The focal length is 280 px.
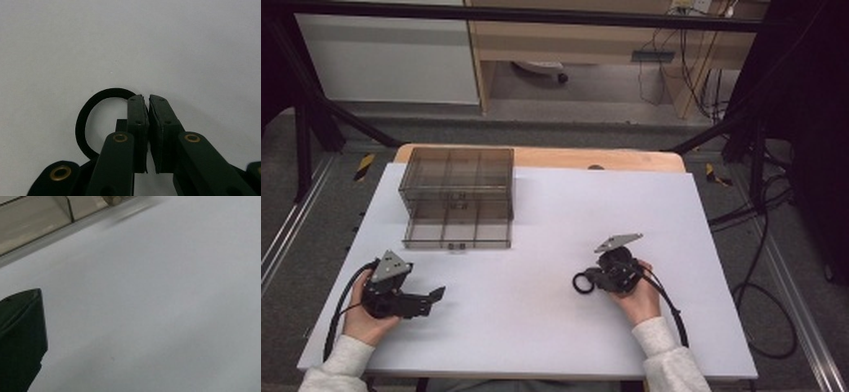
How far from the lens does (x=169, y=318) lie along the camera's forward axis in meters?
0.138

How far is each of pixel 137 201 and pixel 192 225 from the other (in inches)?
1.55

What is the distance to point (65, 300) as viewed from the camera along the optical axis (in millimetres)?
144

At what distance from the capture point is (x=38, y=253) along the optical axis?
6.26 inches

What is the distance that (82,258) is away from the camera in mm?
157

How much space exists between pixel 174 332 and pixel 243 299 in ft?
0.135

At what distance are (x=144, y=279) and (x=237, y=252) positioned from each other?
5.6 cm

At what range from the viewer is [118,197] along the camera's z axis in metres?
0.158

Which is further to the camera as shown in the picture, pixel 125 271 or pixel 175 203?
pixel 175 203

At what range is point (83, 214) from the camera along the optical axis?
0.548 ft

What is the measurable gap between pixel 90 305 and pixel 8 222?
0.058 m

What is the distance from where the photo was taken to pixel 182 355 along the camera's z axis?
12.9 centimetres

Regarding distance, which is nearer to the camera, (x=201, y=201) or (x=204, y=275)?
(x=204, y=275)

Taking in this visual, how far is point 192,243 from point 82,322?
77mm

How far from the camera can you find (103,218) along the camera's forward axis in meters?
0.172

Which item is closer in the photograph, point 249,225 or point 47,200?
point 47,200

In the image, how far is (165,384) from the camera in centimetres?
12.2

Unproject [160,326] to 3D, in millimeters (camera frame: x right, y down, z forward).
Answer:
(14, 15, 136)

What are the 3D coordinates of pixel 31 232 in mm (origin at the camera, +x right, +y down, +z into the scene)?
(-54, -34, 155)

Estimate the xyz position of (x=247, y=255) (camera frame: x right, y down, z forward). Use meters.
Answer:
(0.066, -0.022, 0.157)

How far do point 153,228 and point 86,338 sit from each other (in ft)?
0.252
